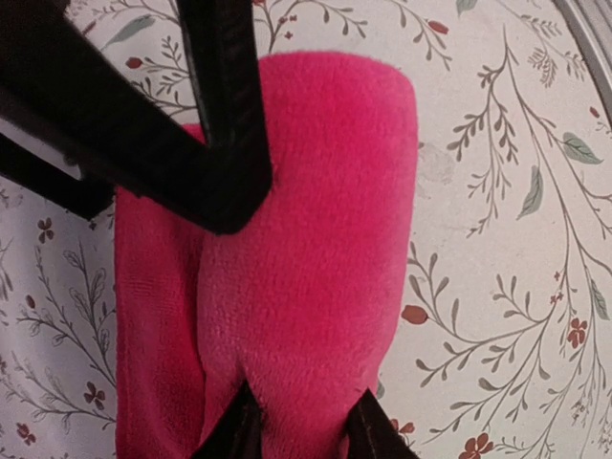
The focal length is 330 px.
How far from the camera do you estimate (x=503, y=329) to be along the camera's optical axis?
119mm

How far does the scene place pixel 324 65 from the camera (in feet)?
0.258

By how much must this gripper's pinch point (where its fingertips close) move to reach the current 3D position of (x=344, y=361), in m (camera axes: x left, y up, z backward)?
(-0.010, 0.018, 0.019)

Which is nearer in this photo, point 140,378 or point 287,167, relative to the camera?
point 287,167

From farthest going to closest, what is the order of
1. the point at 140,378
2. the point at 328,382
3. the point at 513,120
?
the point at 513,120 > the point at 140,378 > the point at 328,382

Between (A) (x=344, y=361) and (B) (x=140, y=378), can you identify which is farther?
(B) (x=140, y=378)

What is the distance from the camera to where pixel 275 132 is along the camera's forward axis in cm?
7.6

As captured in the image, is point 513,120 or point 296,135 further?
point 513,120

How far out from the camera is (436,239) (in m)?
0.122

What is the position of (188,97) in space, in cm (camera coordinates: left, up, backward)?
(4.9, 5.5, -12.7)

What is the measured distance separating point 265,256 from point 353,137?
0.037 meters

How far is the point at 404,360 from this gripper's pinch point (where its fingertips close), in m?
0.048

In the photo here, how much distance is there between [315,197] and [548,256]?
120mm

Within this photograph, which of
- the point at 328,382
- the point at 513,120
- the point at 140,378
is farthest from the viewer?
the point at 513,120

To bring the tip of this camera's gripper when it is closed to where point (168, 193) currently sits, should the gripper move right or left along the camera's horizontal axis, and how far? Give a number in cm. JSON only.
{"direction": "left", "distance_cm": 2.0}

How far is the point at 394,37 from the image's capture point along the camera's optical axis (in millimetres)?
128

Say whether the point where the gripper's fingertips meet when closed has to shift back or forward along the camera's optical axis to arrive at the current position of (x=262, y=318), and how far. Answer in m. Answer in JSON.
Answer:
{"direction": "back", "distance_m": 0.018}

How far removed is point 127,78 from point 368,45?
11.3cm

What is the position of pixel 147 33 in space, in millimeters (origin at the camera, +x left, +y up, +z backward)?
(77, 94, -130)

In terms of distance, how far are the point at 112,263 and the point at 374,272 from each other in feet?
0.356

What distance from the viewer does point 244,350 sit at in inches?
3.03

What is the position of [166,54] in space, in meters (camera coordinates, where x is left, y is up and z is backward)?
(0.064, 0.079, -0.129)

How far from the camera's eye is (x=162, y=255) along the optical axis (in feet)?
0.346

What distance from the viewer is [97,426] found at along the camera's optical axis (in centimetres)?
11.8

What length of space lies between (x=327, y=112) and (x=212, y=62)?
0.121ft

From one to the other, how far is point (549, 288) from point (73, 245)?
0.723 ft

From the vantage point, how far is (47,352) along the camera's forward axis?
4.73 inches
